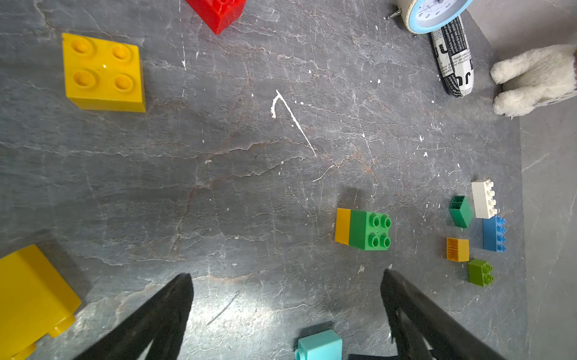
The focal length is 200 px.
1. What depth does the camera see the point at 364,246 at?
6.9 inches
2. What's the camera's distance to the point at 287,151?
7.3 inches
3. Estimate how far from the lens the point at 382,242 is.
7.1 inches
